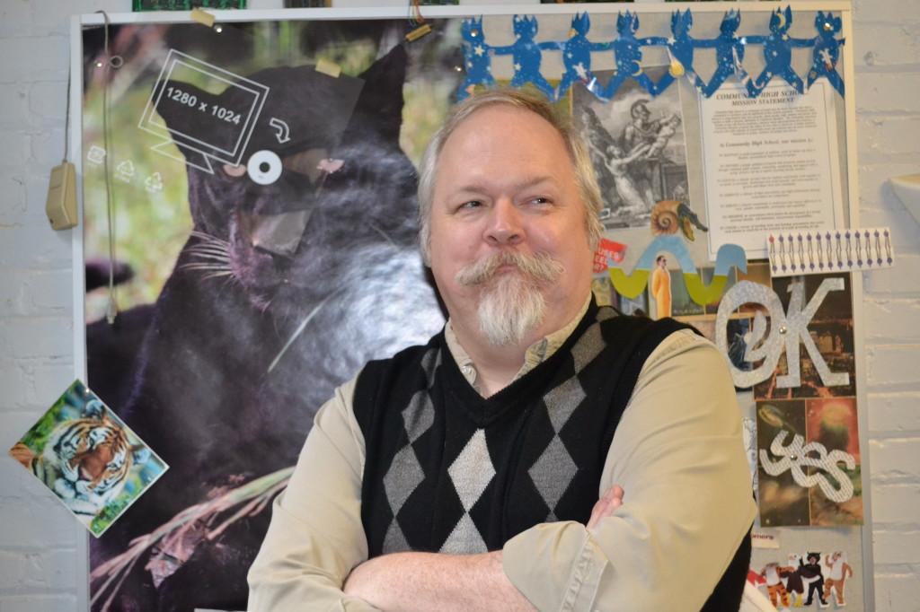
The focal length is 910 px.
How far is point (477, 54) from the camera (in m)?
2.049
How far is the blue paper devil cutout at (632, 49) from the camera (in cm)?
206.4
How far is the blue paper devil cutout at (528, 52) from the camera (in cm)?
205.3
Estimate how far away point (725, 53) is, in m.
2.080
